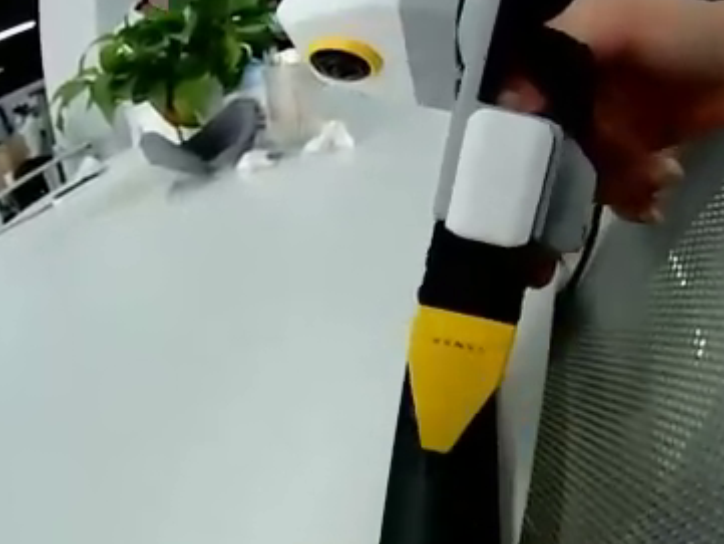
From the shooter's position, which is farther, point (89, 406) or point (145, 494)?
point (89, 406)

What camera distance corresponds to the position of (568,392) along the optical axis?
0.582 ft

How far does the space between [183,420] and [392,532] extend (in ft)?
0.416

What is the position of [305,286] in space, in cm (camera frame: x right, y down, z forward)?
(-3.5, 0.8, 26.7)

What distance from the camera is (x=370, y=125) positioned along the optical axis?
66.2cm

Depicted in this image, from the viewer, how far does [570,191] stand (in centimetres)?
10.0

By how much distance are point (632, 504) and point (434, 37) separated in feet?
0.560

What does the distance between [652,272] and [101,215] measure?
0.606 metres

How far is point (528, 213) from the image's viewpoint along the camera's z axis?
92 millimetres

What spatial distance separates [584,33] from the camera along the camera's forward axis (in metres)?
0.093

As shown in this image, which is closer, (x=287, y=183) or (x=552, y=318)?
(x=552, y=318)

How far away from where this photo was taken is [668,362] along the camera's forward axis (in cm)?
12.2

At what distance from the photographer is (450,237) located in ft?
0.338

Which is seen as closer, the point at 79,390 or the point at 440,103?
the point at 440,103

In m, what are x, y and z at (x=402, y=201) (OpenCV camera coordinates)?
(0.033, -0.061, 0.365)

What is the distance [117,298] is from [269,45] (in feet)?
1.462

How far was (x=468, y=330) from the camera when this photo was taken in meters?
0.106
